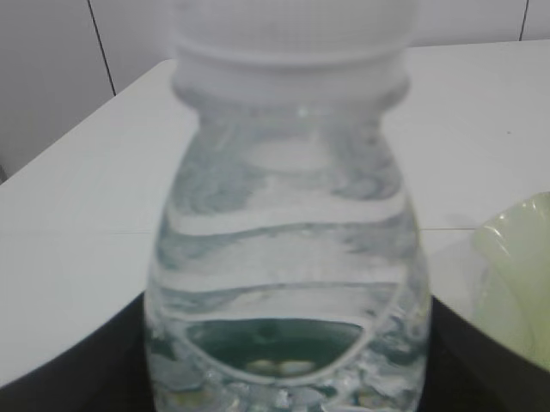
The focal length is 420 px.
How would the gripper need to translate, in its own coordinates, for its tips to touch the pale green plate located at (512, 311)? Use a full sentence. My fingers reach the pale green plate once I move 101 millimetres to the right, 43 millimetres down and 55 millimetres forward.
